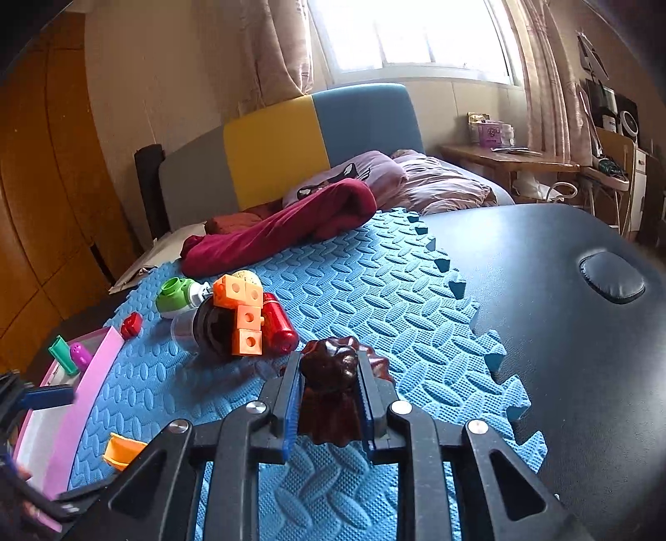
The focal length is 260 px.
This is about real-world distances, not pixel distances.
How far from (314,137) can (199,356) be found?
87.0cm

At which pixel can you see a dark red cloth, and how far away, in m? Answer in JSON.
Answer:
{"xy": [283, 233], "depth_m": 0.347}

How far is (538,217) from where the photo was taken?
0.338 meters

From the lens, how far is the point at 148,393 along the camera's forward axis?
19.2 cm

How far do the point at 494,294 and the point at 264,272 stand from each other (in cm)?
27.4

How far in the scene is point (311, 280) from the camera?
11.31 inches

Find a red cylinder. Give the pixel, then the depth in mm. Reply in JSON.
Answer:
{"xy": [279, 323], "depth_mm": 202}

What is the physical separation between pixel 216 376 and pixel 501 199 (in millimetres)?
623

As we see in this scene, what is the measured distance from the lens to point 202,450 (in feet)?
0.198

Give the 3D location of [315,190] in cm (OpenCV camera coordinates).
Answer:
(-3.6, -30.4, 73.8)

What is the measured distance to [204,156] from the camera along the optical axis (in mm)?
863

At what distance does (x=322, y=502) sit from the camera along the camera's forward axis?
0.104m

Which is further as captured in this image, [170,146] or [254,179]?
[170,146]

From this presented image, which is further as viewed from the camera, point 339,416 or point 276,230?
point 276,230

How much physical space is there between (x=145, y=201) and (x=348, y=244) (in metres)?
1.206

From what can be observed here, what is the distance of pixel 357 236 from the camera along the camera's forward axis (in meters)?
0.358

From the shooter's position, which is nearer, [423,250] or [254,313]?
[254,313]

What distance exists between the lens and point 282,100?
833 mm

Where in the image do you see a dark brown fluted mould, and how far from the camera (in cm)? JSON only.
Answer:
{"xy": [329, 395], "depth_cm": 10.8}

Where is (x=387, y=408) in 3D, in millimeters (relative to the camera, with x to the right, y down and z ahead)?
(20, 40, 78)
